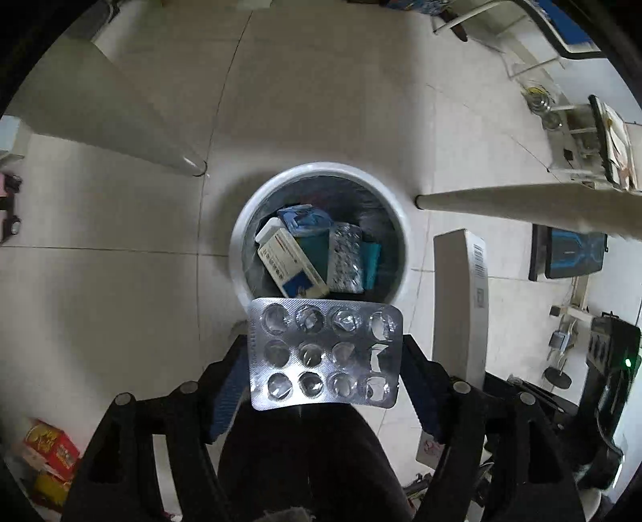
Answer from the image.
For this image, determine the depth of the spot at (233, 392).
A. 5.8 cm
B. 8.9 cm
B
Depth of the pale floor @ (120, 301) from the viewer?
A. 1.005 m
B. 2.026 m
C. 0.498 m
C
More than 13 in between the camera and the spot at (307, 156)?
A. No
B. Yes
B
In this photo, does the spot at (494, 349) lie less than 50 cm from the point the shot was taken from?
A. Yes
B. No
B
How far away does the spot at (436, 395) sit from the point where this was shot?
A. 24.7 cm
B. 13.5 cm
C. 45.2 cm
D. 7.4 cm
D
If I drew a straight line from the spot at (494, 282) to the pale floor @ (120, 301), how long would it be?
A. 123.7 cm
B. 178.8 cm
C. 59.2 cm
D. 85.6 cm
A
